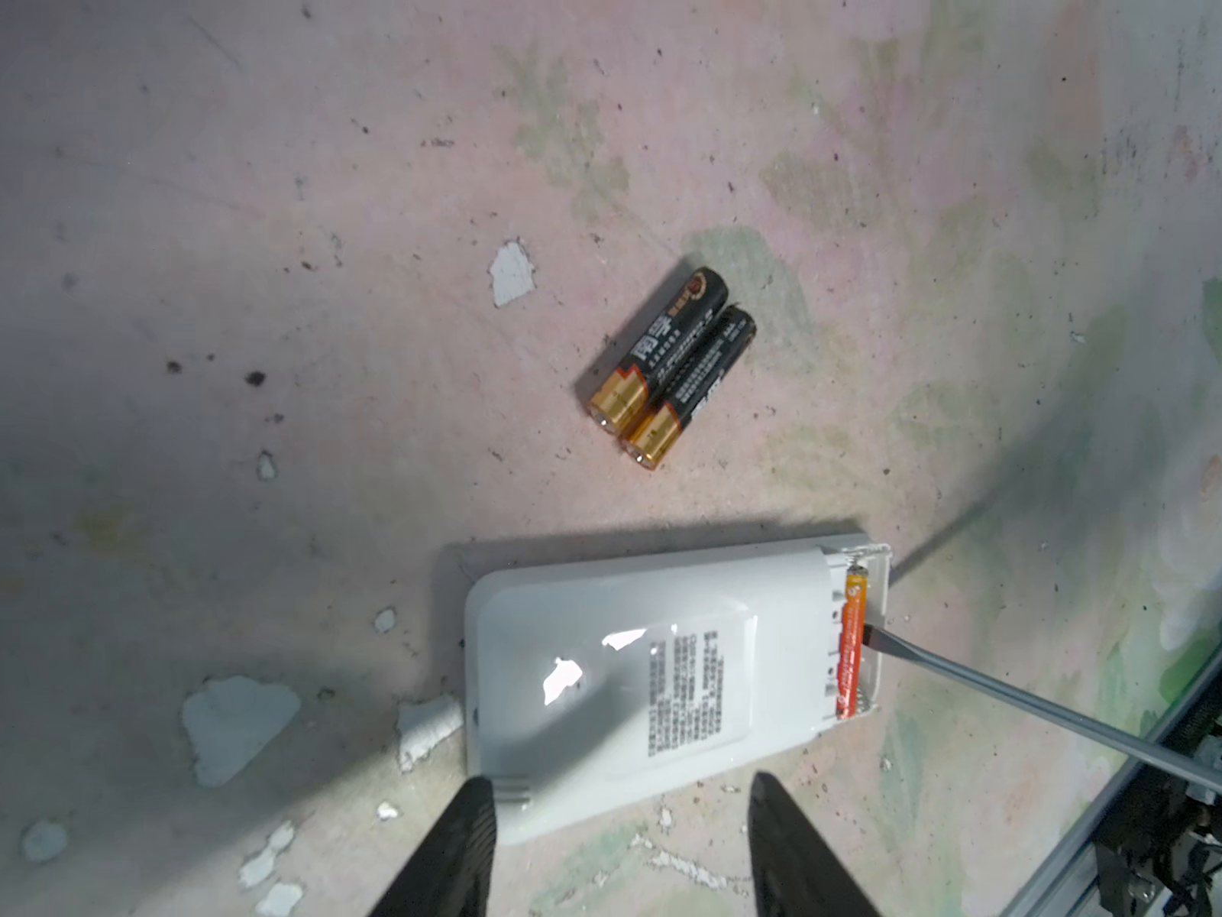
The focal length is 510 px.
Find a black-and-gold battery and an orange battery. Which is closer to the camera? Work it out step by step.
Black-and-gold battery: at (719, 351), depth ≈ 12.4 cm
Orange battery: at (857, 581), depth ≈ 15.0 cm
Depths: 12.4 < 15.0
Closer to the camera: black-and-gold battery
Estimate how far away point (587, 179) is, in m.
0.115
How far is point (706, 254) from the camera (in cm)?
13.1
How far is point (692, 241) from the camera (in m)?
0.128
